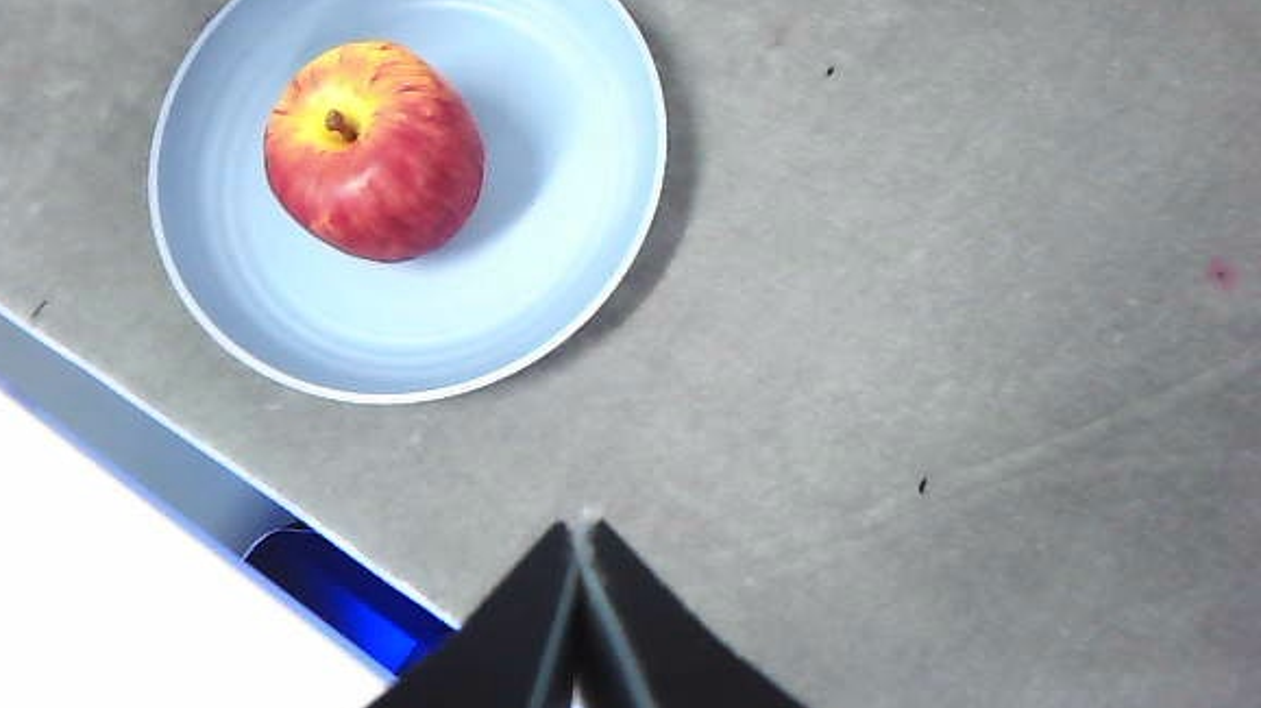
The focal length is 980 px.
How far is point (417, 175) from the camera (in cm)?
32.6
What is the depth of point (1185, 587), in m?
0.326
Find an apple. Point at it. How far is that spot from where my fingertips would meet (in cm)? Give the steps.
Where the fingertips would meet: at (582, 545), depth ~ 13.4 cm
Apple: at (371, 151), depth ~ 32.3 cm
Forward = object depth - fingertip depth = 32.3 - 13.4 = 18.9 cm
Right of the fingertips ~ -7.0 cm
Down from the fingertips ~ -9.3 cm
Total distance = sqrt(forward**2 + right**2 + down**2) = sqrt(18.9**2 + (-7.0)**2 + (-9.3)**2) = 22.2 cm
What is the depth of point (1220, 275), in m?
0.350
